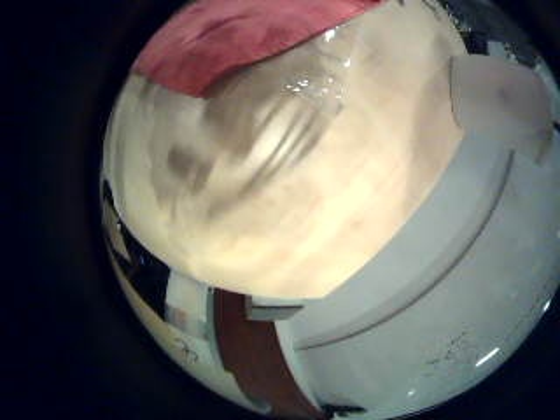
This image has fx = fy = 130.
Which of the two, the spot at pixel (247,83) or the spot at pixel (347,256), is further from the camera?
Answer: Of the spot at pixel (247,83) and the spot at pixel (347,256), the one with the larger depth is the spot at pixel (347,256).
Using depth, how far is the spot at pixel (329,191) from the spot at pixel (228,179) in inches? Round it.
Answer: A string stretched from the spot at pixel (329,191) to the spot at pixel (228,179) would measure 4 inches.
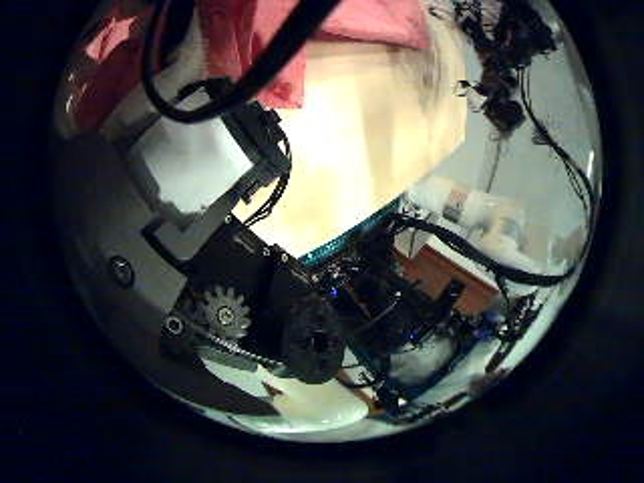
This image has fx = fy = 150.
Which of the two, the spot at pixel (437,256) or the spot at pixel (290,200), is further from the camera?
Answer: Of the spot at pixel (437,256) and the spot at pixel (290,200), the one with the larger depth is the spot at pixel (437,256).
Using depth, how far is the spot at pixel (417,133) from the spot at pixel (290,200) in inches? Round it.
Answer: A string stretched from the spot at pixel (417,133) to the spot at pixel (290,200) would measure 11 inches.
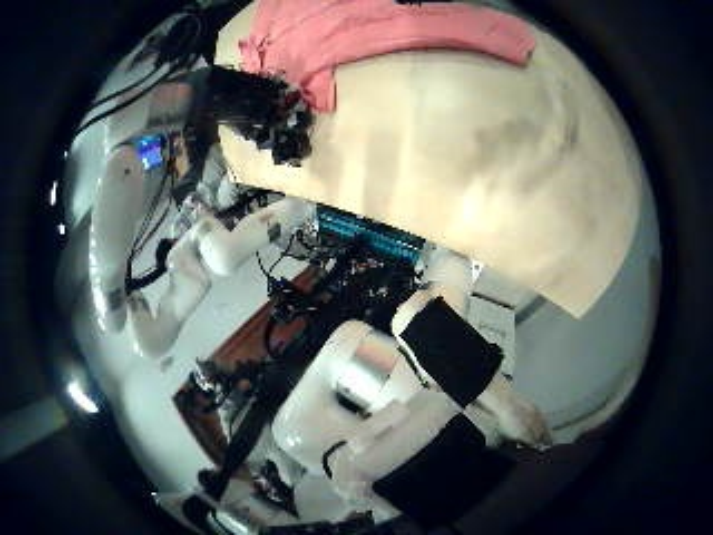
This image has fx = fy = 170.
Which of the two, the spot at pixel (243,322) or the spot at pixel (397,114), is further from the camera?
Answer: Of the spot at pixel (243,322) and the spot at pixel (397,114), the one with the larger depth is the spot at pixel (243,322).
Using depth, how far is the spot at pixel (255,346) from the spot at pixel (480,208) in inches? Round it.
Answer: A string stretched from the spot at pixel (255,346) to the spot at pixel (480,208) would measure 67 inches.
